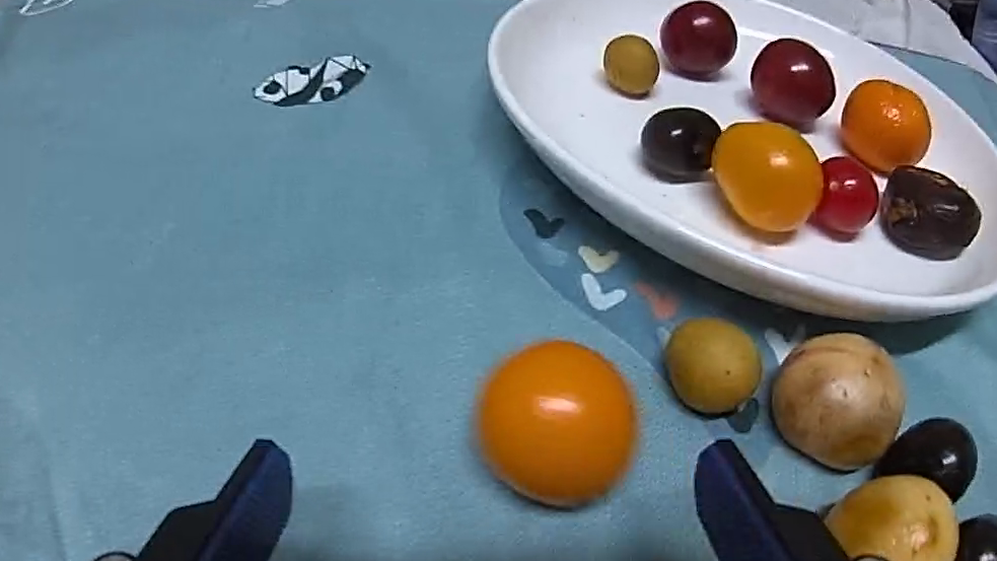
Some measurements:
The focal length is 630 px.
With the camera held level facing north, which way from centre lies the small yellow-green fruit at (713, 364), east or west?
east
Drawing a vertical divider line midway between the yellow fruit at (894, 530) and the small yellow-green fruit at (713, 364), which side of it is the small yellow-green fruit at (713, 364) on, right or left?
left
Is the teal printed cloth at (188, 246) neither left of the centre nor in the exact middle of the photo?
no
If this photo were rotated 180 degrees, would the orange tomato at (556, 423) end up to the right or left of the tan round fruit at (837, 400)?
right
Does a tool sliding straight from the orange tomato at (556, 423) to the yellow fruit at (894, 530) move toward the image's left edge?
no
